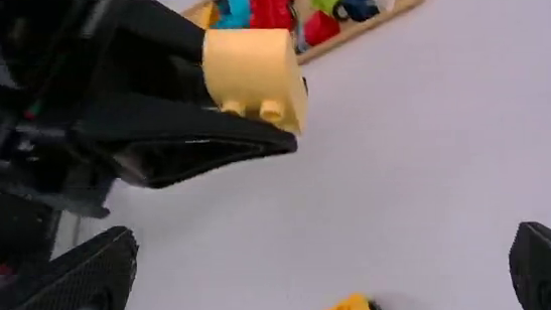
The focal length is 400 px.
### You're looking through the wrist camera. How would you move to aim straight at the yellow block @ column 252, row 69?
left: 27 millimetres; up: 20 millimetres

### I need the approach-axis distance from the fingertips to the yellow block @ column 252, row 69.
65 millimetres

